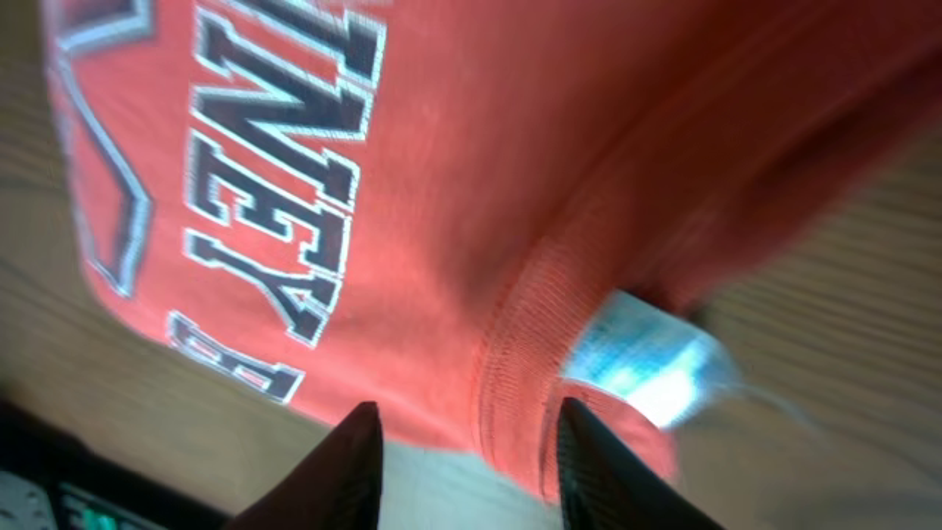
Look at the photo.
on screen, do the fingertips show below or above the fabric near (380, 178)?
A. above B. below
B

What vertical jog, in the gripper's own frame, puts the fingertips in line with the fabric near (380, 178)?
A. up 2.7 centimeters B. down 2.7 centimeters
A

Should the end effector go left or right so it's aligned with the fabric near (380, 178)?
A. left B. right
A

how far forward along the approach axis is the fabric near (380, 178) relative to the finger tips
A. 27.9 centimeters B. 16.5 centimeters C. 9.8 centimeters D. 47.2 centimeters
C

